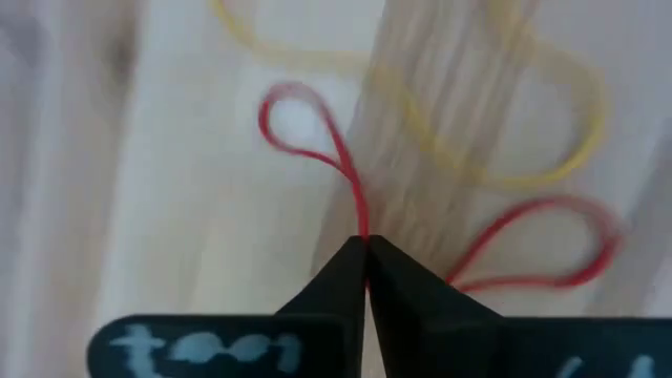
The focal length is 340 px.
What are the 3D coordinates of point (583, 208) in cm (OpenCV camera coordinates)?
(7.6, 0.5, 10.4)

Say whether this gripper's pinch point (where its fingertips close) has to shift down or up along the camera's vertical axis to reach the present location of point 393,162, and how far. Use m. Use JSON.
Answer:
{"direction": "up", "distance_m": 0.029}

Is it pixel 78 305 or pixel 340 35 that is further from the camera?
pixel 78 305

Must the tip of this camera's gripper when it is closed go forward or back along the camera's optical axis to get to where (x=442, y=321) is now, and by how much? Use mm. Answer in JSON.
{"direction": "back", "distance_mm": 53}

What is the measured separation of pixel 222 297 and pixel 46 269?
8.6cm

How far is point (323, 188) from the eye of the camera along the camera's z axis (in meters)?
0.120

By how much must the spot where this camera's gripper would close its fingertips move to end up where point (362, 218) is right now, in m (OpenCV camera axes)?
(-0.002, -0.010, 0.009)

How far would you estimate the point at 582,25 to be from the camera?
9.8 centimetres

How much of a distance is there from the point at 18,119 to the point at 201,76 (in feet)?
0.290

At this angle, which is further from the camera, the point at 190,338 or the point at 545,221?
the point at 545,221

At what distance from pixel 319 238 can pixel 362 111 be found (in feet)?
0.154

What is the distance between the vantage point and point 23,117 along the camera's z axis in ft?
0.467

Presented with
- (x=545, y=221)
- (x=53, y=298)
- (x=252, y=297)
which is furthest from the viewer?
(x=53, y=298)

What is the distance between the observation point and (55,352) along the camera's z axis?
0.156 m

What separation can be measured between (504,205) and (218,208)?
0.331 ft

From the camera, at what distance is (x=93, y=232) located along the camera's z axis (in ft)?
0.468

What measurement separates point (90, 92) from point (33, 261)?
8.3 cm

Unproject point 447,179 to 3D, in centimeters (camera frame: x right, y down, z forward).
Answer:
(3.6, -0.4, 11.1)

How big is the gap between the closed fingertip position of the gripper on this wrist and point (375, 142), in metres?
0.036

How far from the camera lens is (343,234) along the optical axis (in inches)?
4.75

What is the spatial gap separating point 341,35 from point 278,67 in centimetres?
2.4

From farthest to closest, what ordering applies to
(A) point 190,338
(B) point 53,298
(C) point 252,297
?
(B) point 53,298 → (C) point 252,297 → (A) point 190,338

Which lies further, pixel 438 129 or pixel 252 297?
pixel 252 297

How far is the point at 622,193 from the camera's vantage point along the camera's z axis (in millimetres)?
102

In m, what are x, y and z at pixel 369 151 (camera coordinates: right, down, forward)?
(0.010, -0.014, 0.115)

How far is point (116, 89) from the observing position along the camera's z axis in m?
0.132

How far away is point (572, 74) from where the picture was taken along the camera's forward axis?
100 millimetres
